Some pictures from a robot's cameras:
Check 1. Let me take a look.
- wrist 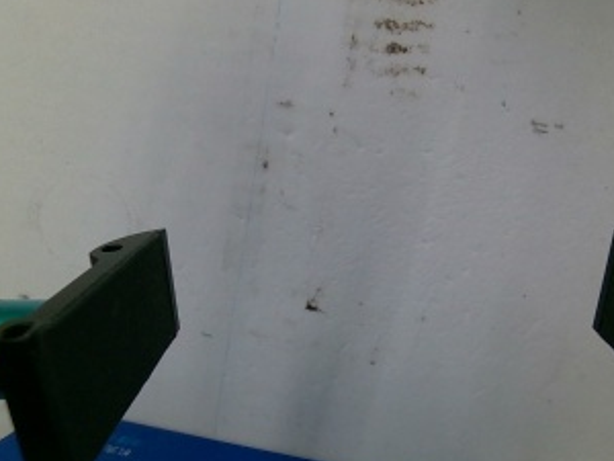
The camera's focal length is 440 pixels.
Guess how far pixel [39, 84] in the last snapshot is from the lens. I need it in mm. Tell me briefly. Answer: 238 millimeters from the camera.
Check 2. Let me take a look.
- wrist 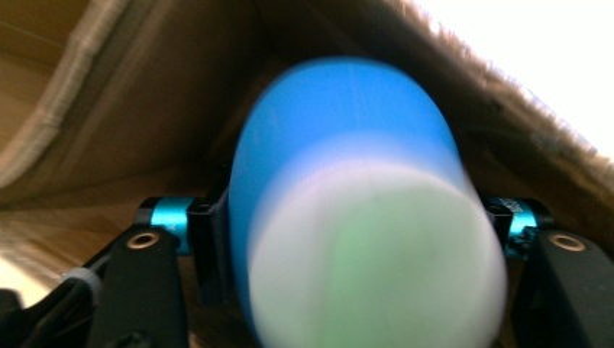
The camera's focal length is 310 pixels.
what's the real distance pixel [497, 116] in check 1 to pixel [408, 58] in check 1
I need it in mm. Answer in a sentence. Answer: It's about 52 millimeters.
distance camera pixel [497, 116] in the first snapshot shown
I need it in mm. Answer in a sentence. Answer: It's roughly 208 millimeters from the lens.
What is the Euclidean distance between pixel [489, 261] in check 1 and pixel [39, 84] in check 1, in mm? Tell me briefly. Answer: Estimated: 245 millimeters.
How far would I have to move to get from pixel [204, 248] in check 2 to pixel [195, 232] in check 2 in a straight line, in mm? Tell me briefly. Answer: Close to 5 millimeters.
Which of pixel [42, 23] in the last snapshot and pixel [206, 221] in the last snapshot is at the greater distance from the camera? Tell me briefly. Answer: Pixel [42, 23] in the last snapshot, by depth.
